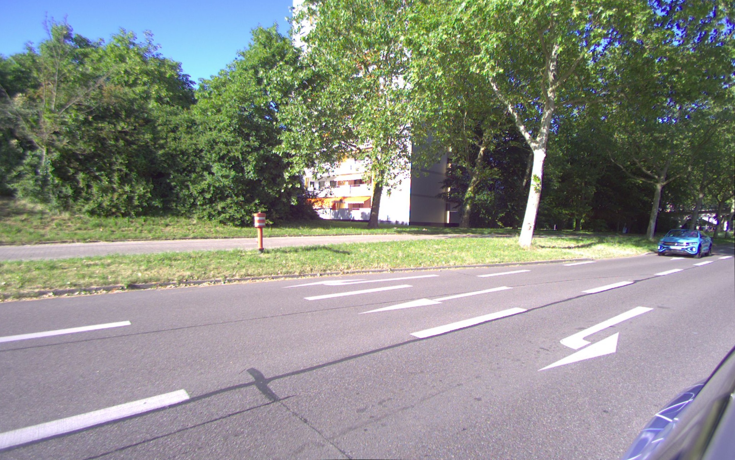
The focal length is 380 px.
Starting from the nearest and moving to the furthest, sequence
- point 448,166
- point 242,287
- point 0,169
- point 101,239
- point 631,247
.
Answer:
1. point 242,287
2. point 101,239
3. point 0,169
4. point 631,247
5. point 448,166

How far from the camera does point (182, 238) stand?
50.0 feet

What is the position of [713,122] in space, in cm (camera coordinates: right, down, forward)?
(2322, -657, 2514)

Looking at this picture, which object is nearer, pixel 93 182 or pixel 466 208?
pixel 93 182

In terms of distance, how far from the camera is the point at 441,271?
11.9m

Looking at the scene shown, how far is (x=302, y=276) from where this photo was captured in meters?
10.1

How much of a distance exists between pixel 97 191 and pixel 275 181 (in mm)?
7791

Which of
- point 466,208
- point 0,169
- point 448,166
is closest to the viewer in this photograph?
point 0,169

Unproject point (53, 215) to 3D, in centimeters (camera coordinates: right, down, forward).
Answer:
(-1201, -38, 1478)

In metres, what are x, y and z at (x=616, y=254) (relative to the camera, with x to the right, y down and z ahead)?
(12.98, 1.41, 19.40)

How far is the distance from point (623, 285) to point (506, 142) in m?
27.6

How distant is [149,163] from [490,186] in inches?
1229

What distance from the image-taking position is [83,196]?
15.7 metres

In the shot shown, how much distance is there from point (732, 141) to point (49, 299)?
135 ft

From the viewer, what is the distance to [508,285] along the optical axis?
9584mm

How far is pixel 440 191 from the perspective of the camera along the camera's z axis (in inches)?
1764

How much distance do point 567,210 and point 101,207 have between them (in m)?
41.6

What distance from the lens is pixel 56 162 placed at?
52.2 feet

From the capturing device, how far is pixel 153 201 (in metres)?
16.9

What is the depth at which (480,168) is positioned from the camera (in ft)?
97.5

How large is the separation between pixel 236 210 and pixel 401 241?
8.27m

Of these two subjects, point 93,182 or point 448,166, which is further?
point 448,166

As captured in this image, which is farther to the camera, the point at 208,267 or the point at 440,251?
the point at 440,251
